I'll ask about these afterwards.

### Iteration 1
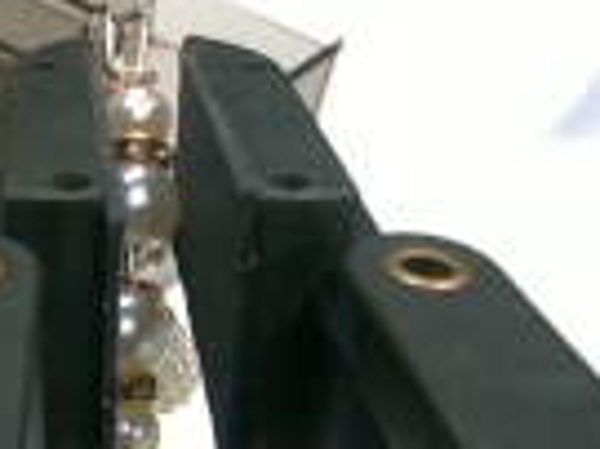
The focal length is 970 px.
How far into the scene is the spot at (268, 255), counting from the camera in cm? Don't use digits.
nine centimetres
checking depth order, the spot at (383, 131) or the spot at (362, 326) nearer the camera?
the spot at (362, 326)
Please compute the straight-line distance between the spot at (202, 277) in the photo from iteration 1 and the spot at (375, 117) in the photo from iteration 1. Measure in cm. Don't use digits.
thirty-seven centimetres

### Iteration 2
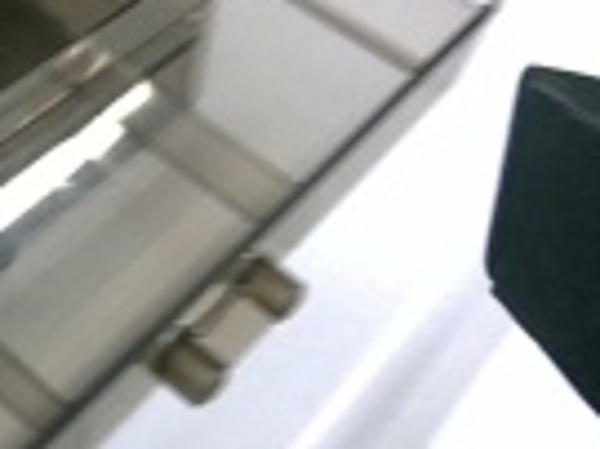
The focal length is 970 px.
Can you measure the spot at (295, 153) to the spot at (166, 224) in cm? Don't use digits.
five centimetres
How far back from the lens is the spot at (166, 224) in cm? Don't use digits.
thirty centimetres
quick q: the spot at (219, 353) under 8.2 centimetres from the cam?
no
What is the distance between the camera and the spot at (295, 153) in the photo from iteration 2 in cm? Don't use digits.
twenty-eight centimetres
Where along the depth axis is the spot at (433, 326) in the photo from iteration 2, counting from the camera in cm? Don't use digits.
thirty centimetres
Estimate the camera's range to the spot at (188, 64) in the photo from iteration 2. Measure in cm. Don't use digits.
twenty-eight centimetres
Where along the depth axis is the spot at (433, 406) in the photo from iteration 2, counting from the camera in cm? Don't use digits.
twenty-eight centimetres
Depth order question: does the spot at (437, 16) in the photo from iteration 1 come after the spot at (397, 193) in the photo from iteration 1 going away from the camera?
yes
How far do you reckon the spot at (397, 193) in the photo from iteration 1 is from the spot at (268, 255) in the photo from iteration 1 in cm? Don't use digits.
thirty-three centimetres
